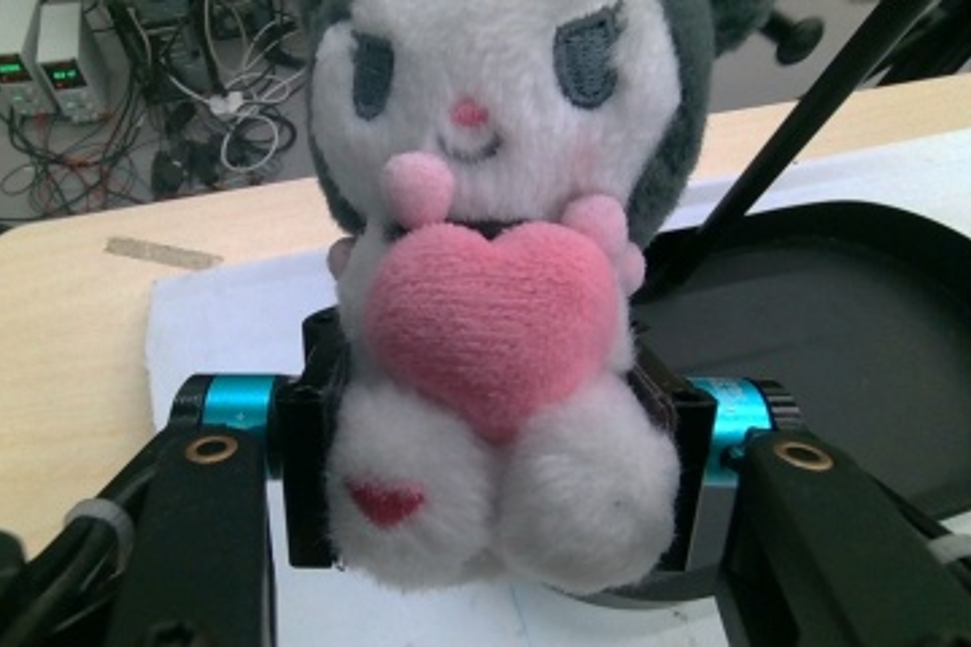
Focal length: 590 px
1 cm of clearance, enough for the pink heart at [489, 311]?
No.
